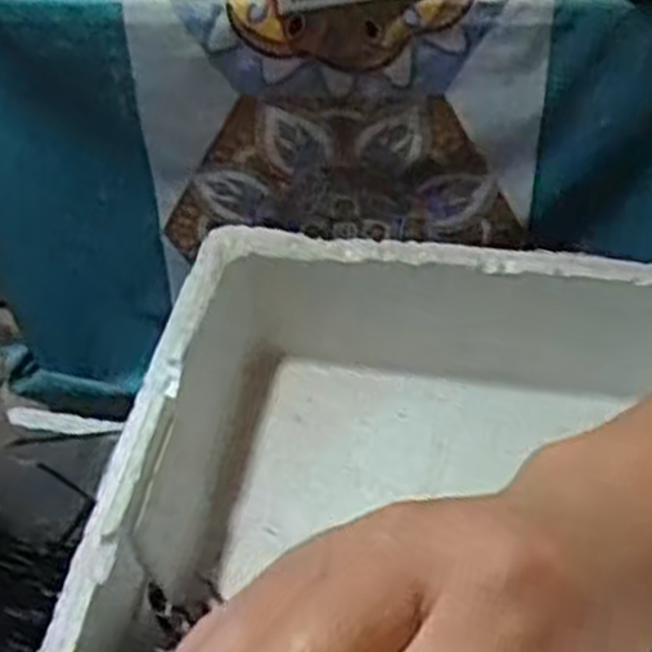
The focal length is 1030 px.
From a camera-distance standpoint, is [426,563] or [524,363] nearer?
[426,563]

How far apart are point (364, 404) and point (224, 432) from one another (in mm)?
119

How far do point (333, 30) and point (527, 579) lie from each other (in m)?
0.608

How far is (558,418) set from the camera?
0.856m

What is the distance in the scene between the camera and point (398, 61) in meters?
0.753

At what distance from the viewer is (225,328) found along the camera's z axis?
849mm

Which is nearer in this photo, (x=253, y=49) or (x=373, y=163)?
(x=253, y=49)

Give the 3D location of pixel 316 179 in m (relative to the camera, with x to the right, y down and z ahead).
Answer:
(-0.007, -0.120, 0.842)

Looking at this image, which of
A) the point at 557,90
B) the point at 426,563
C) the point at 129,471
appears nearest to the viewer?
the point at 426,563

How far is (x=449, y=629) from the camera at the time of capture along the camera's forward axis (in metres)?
0.180

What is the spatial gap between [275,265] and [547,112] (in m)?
0.249

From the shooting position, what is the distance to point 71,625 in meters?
0.634

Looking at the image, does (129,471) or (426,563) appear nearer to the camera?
(426,563)

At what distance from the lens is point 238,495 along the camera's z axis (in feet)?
2.693

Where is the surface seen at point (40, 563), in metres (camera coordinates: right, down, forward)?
(-0.238, 0.198, 0.902)

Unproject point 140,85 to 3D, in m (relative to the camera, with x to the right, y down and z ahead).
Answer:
(-0.140, -0.182, 0.779)

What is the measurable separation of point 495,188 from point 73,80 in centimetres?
34.7

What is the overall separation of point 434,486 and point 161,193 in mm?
329

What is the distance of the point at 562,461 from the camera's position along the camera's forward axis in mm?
258

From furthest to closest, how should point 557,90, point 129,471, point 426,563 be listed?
point 557,90 → point 129,471 → point 426,563

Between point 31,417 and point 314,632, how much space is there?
2.304ft

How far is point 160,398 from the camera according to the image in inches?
28.56

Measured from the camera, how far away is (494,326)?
81.6 centimetres
